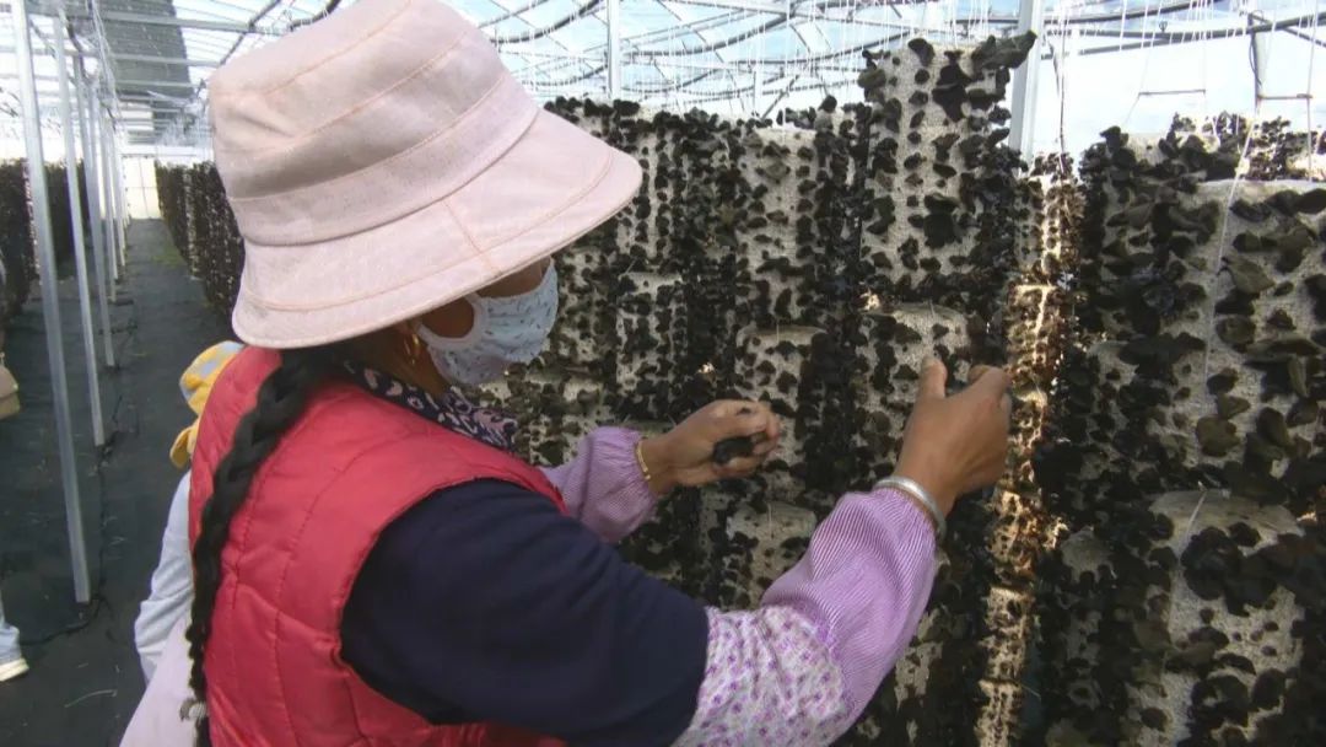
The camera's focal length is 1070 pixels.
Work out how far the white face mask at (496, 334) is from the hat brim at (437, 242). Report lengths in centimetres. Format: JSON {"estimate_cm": 14.4}
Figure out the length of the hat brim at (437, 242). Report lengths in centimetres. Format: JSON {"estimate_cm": 34.6}
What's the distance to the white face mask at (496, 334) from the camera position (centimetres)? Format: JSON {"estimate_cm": 96.9}
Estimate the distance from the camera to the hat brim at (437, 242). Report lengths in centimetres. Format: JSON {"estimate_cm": 84.6}
